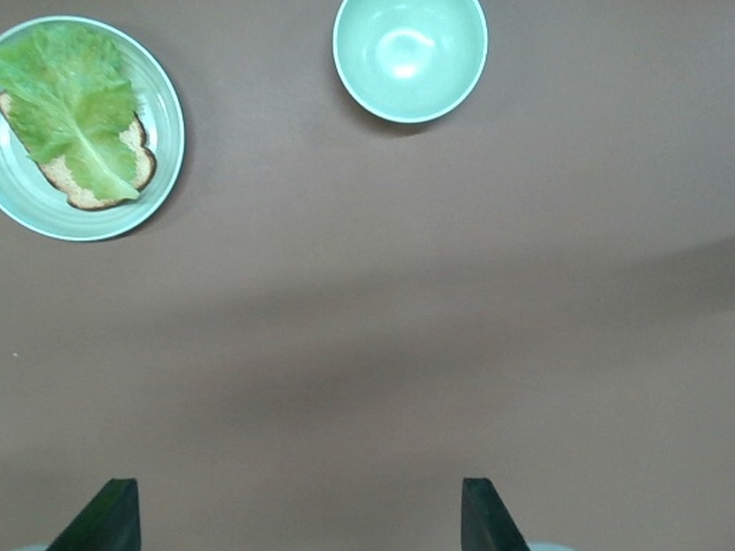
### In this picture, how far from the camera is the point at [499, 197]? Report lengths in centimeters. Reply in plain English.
The range from the camera to the point at [499, 197] is 56.7 centimeters.

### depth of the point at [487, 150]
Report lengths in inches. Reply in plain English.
The z-distance from the camera to the point at [487, 150] is 22.0 inches.

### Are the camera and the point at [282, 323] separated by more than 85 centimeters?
no

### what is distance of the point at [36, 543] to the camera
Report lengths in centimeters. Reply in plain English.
Along the camera's viewing axis, the point at [36, 543] is 56.9 centimeters out.

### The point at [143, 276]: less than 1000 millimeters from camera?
yes

